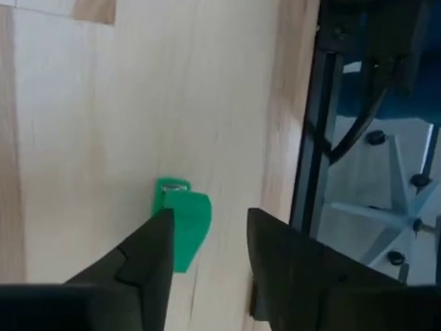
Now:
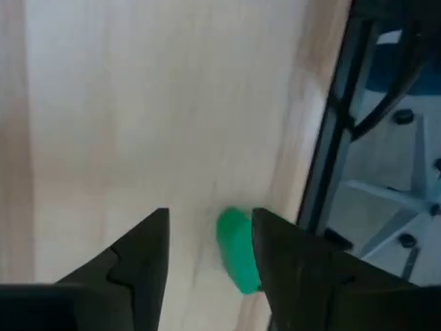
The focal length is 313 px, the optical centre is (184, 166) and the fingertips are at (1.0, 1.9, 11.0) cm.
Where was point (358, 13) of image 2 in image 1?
[322, 48]
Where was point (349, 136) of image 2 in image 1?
[327, 160]
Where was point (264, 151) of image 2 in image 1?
[249, 177]
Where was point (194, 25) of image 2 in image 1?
[175, 69]
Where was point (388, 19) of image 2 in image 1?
[349, 53]
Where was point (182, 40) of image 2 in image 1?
[164, 82]
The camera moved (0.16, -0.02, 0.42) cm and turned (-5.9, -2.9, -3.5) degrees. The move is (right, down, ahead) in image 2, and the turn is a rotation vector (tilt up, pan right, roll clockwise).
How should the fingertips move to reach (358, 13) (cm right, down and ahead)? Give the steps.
Same point in image 1: (322, 48)
Lens distortion: small
Corrected for the turn = (322, 48) rotated by (5.9, 2.9, 3.5) degrees = (357, 16)
Parallax in y = 16 - 13 = 3 px, too small to triangulate
Depth: about 14.1 cm
Right of the camera: about 8.0 cm
Down from the camera: about -7.0 cm
Offset = (right, down, depth) - fingertips = (8.0, -7.0, 14.1) - (1.0, 1.9, 11.0) = (7.0, -8.9, 3.1) cm
Between the fingers? no
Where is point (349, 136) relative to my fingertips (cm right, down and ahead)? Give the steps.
Same point in image 1: (327, 160)
Lens distortion: small
Corrected for the turn = (327, 160) rotated by (5.9, 2.9, 3.5) degrees = (349, 137)
Parallax in y = 137 - 136 = 1 px, too small to triangulate
Depth: about 16.1 cm
Right of the camera = (x - centre x) * depth / focal length = (349 - 184) * 16.1 / 313 = 8.5 cm
Down from the camera = (y - centre y) * depth / focal length = (136 - 166) * 16.1 / 313 = -1.5 cm
Offset = (right, down, depth) - fingertips = (8.5, -1.5, 16.1) - (1.0, 1.9, 11.0) = (7.5, -3.4, 5.1) cm
Between the fingers? no
